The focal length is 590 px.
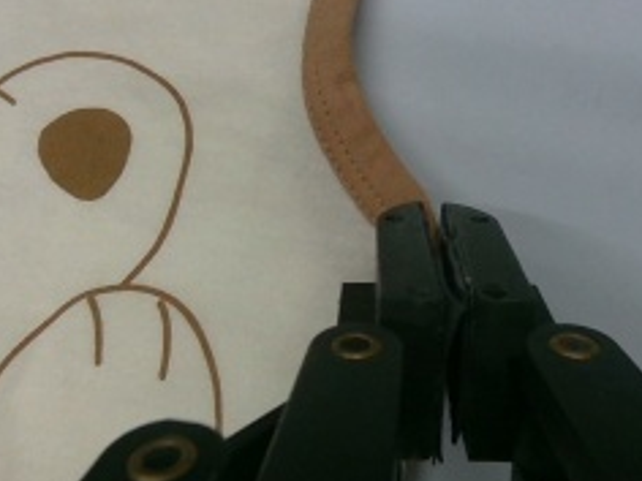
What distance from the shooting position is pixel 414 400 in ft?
0.257

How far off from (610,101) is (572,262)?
0.121ft

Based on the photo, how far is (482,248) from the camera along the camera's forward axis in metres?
0.084

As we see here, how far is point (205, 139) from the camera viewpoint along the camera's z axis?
0.133 metres

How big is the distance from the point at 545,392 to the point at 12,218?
0.389 ft

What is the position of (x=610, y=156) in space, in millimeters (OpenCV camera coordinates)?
(60, -18, 117)

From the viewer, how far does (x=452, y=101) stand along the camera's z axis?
12.6 cm

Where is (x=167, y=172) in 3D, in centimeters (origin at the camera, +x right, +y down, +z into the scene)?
(-3.3, -1.5, 13.2)

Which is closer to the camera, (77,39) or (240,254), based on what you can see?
(240,254)

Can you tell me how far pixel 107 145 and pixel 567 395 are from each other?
0.367 feet

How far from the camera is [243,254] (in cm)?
12.4

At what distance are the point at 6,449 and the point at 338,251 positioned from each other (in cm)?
7.4

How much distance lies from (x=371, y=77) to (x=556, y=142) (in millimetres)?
43

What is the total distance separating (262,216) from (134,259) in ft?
0.092

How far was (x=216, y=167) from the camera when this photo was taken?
0.131m

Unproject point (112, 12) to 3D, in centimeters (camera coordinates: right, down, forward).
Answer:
(-5.0, -5.6, 14.7)

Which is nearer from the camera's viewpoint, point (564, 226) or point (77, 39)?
point (564, 226)

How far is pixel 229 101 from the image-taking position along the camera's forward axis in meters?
0.135

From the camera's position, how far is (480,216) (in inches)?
4.14

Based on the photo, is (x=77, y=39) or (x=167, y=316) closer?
(x=167, y=316)

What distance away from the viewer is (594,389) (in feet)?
0.198
